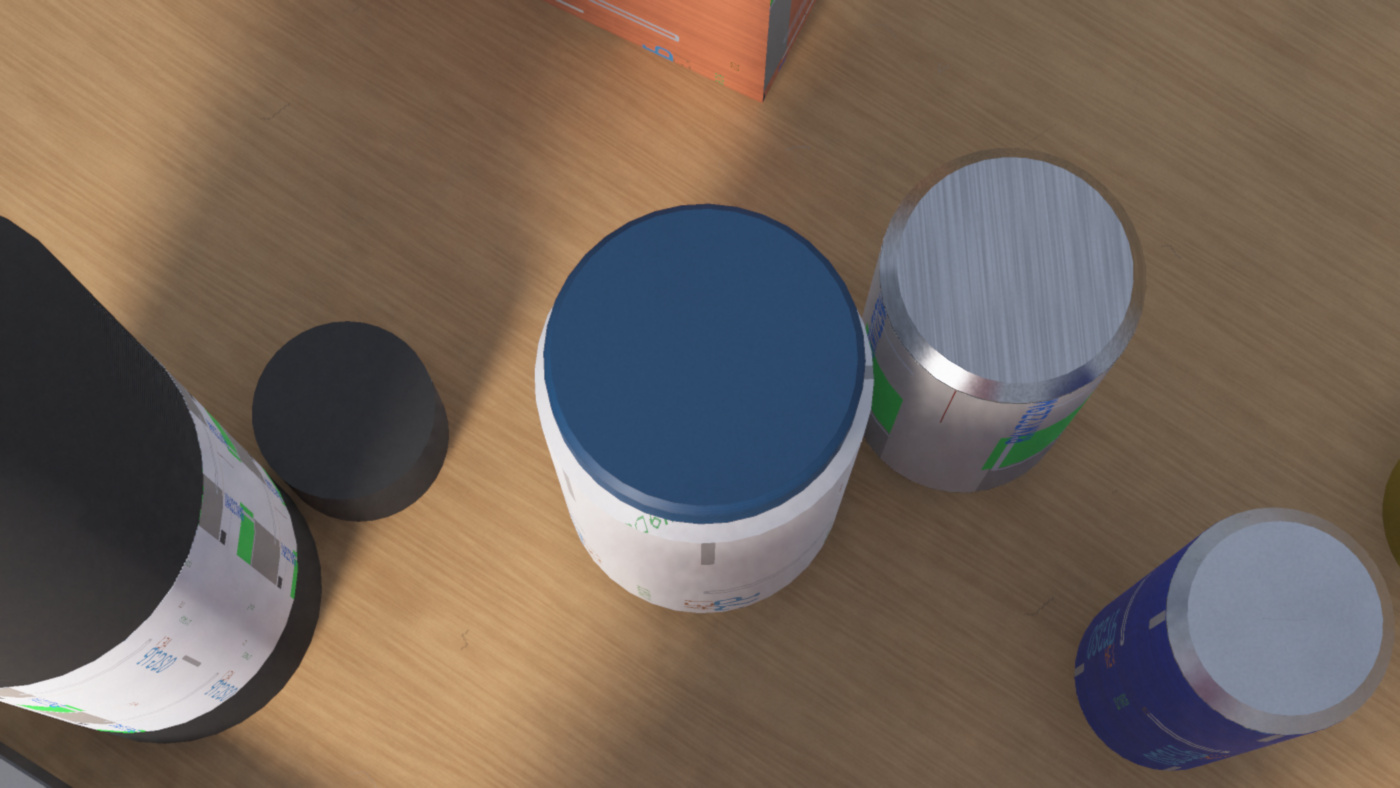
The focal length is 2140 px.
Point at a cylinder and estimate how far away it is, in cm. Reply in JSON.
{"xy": [351, 421], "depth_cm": 60.5}
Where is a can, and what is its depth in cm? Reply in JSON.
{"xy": [996, 315], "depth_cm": 52.3}
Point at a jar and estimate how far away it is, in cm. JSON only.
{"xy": [703, 403], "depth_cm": 49.3}
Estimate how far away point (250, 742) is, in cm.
61.9
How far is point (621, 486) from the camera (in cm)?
48.9
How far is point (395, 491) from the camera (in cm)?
61.1
